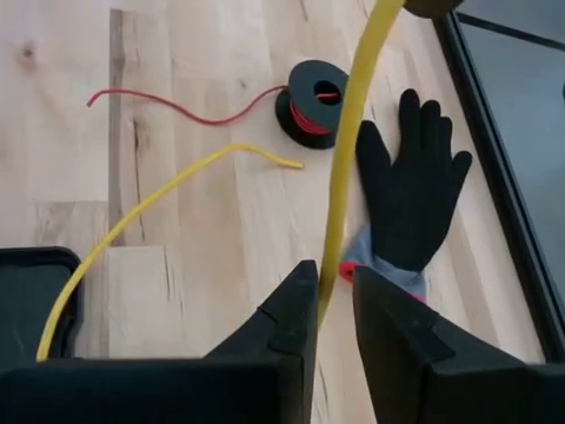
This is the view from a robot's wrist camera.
**Question:** From the camera's view, which side of the black glove, right or left, is nearer to the gripper?
**Answer:** left

**Question:** If only the left half of the picture were kept, would the black glove be cropped out?
**Answer:** yes

